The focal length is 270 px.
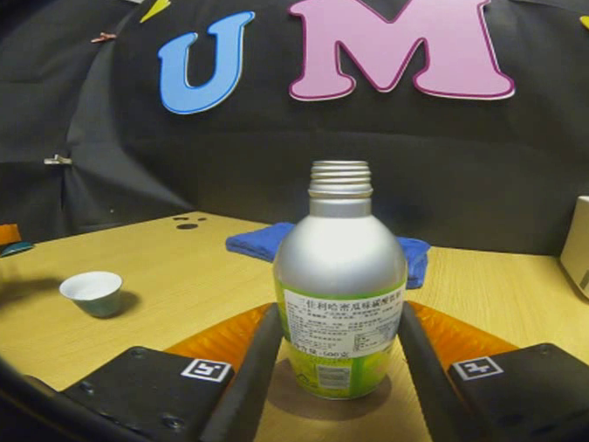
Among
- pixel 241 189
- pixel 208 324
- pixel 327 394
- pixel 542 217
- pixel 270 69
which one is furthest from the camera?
pixel 241 189

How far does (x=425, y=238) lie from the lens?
443 millimetres

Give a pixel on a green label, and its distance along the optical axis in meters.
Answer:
[340,289], 0.104 meters

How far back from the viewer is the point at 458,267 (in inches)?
13.15

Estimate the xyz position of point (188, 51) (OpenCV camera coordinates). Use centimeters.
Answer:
(-30.9, -48.9, 48.9)

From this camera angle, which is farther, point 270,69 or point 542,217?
point 270,69

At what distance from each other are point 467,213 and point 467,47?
335 mm

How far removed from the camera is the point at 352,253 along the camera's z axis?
107 mm

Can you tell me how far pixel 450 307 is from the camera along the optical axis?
0.785ft

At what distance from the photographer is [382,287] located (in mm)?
106

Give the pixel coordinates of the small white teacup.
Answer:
(93, 292)

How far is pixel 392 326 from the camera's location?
11.7cm

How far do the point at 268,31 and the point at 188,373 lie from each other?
60.2 centimetres

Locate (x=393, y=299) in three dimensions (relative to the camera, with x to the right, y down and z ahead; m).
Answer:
(0.045, 0.041, 0.111)

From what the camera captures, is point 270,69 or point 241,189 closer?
point 270,69

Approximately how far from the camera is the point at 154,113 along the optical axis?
599 millimetres

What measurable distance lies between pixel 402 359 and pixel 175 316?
0.771 feet

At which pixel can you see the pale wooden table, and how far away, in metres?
(529,303), 0.201 metres

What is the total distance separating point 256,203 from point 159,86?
490 mm

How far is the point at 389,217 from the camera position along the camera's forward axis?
46.4 centimetres
